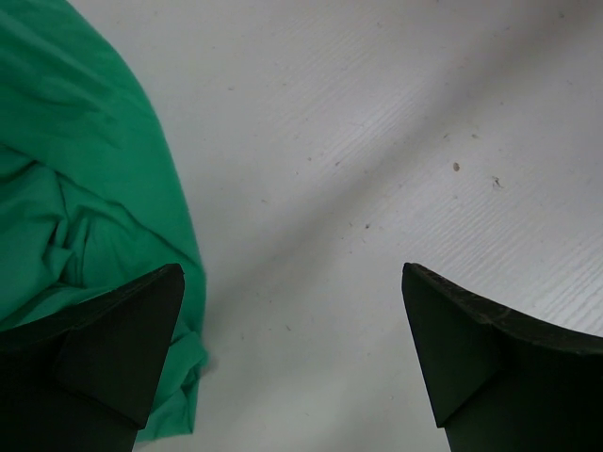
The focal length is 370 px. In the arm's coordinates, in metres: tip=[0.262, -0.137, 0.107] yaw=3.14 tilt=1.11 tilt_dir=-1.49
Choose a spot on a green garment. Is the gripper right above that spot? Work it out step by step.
Green garment: pixel (95, 217)
Where the gripper would land: (320, 287)
Error right in the image ≈ -0.161 m
Error up in the image ≈ 0.053 m
Image right, in the arm's axes = (cos(yaw), sin(yaw)) = (cos(3.14), sin(3.14)) = (-1.000, 0.002)
Image up, in the arm's axes = (-sin(yaw), cos(yaw)) = (-0.002, -1.000)
Move = error right × image right + error up × image up = -0.161 × (-1.000, 0.002) + 0.053 × (-0.002, -1.000) = (0.161, -0.053) m
New position = tip + move = (0.262, -0.137) + (0.161, -0.053) = (0.423, -0.190) m
Distance to move = √(0.161² + (-0.053)²) = 0.169 m
Lined up (within 0.02 m)? 0.169 ≥ 0.02, so no
